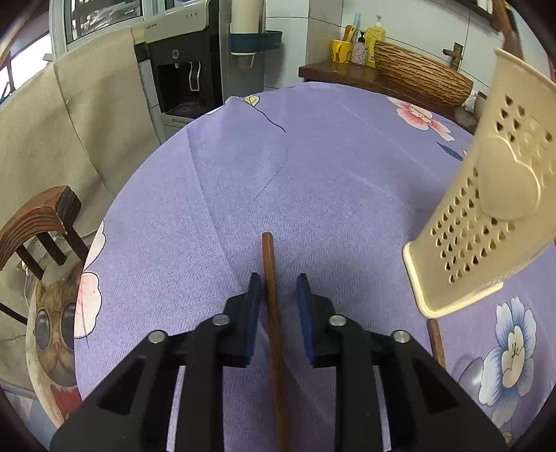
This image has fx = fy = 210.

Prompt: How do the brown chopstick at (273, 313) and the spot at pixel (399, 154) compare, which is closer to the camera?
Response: The brown chopstick at (273, 313)

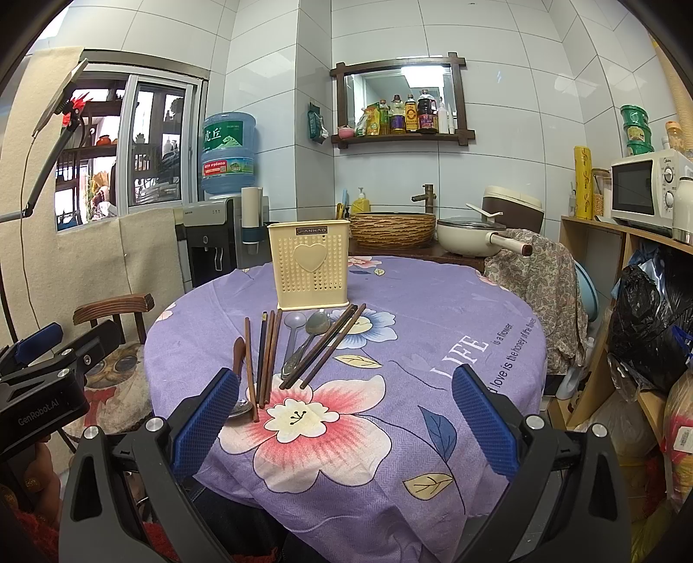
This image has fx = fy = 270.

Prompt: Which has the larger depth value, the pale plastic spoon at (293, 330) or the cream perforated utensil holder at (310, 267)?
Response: The cream perforated utensil holder

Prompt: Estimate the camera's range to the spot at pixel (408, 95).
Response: Approximately 43.5 in

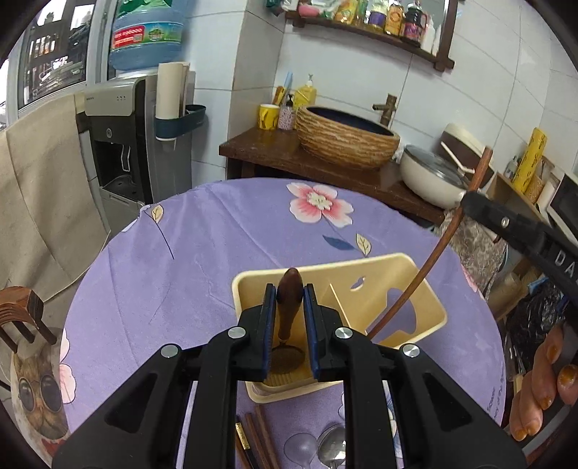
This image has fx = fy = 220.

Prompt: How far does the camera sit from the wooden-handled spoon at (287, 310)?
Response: Approximately 4.6 in

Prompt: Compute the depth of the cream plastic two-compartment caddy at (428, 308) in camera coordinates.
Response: Approximately 5.6 in

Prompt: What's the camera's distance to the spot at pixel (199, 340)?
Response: Approximately 8.9 in

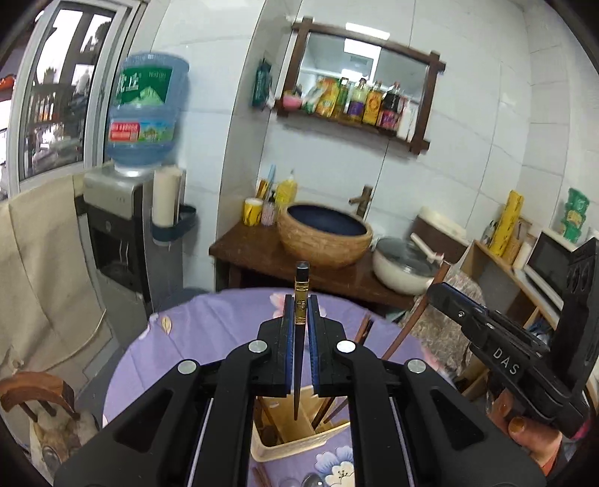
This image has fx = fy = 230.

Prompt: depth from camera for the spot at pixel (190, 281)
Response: Approximately 38.6 in

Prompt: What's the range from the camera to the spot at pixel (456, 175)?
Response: Approximately 38.4 in

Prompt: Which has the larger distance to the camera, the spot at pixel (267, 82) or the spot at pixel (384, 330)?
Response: The spot at pixel (267, 82)

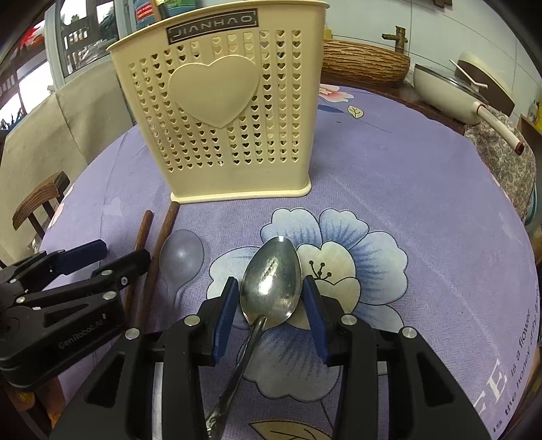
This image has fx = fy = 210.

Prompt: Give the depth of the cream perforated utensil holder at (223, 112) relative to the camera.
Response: Approximately 4.6 in

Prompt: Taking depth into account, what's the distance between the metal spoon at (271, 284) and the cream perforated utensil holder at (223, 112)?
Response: Approximately 4.4 in

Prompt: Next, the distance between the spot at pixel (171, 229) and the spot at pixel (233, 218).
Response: Approximately 2.2 in

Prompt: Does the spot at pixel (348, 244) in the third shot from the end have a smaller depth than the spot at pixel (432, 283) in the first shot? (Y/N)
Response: N

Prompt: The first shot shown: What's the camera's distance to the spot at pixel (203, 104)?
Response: Approximately 23.1 in

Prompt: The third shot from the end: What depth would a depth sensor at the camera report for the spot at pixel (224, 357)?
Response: Approximately 2.4 in

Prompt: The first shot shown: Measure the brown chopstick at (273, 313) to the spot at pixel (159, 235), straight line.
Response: Approximately 4.1 in

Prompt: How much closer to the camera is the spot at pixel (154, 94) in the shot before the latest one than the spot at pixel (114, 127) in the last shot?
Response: 7.7 in

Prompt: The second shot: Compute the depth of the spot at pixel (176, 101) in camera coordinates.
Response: Approximately 36.3 in

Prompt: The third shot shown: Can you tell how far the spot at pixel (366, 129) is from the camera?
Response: Approximately 33.0 in

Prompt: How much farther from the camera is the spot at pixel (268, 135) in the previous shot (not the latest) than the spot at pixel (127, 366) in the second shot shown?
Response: 24.6 in

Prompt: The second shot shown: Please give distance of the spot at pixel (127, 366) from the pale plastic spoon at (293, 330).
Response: Approximately 17.0 in

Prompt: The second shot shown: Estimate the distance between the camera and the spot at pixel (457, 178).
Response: Approximately 47.2 in

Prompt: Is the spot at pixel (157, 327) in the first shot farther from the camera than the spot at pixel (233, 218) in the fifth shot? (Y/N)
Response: N

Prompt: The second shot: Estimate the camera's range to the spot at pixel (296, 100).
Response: Approximately 39.0 in

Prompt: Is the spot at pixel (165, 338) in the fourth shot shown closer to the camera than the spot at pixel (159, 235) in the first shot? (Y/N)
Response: N

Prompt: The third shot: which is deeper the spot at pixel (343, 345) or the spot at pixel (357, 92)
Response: The spot at pixel (357, 92)

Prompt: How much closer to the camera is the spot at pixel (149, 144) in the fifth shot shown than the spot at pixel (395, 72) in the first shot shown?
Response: 12.8 in

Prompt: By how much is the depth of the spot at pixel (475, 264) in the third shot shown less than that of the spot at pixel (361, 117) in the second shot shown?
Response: 22.2 in

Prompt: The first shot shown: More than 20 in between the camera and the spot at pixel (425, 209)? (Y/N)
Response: N

